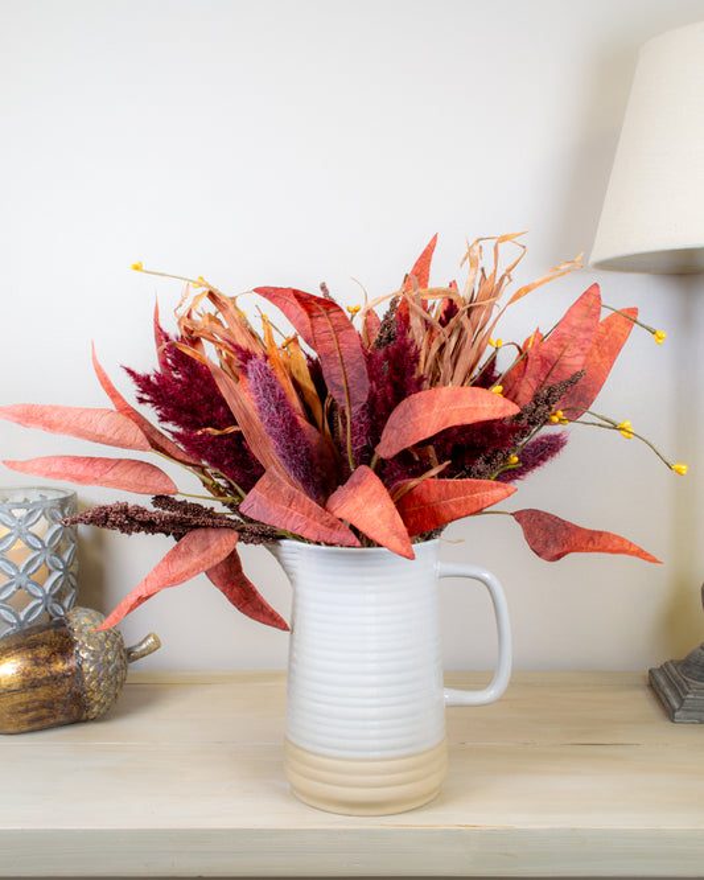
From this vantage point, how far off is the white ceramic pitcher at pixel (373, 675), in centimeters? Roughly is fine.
Its depth is about 100cm.

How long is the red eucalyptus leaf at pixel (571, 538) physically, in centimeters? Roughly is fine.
Around 12cm long.

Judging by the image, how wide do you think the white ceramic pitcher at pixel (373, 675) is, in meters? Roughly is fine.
0.17m

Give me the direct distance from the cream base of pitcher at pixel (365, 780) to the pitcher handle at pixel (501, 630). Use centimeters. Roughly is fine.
I'd say 18cm.

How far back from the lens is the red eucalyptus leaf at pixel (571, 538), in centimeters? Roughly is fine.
The red eucalyptus leaf at pixel (571, 538) sits about 103cm away.

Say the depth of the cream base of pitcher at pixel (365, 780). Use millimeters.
It's about 995mm away.

